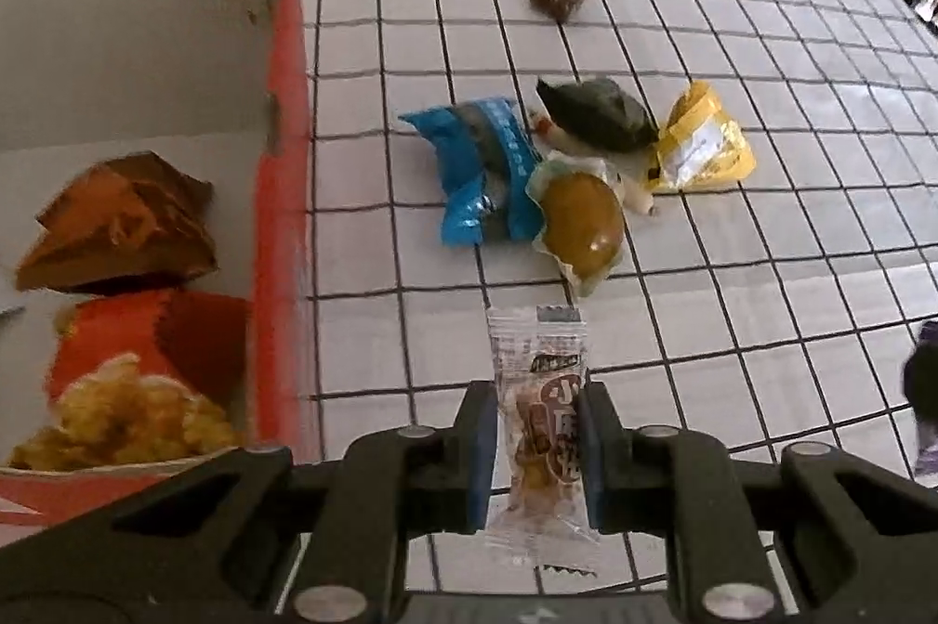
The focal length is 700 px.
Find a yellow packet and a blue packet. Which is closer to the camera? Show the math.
Yellow packet: pixel (700, 152), depth ≈ 33.6 cm
Blue packet: pixel (483, 148), depth ≈ 30.4 cm
Compare the depths: 30.4 < 33.6
Closer to the camera: blue packet
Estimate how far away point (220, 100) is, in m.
0.302
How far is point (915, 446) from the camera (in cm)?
28.9
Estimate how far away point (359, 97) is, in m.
0.352
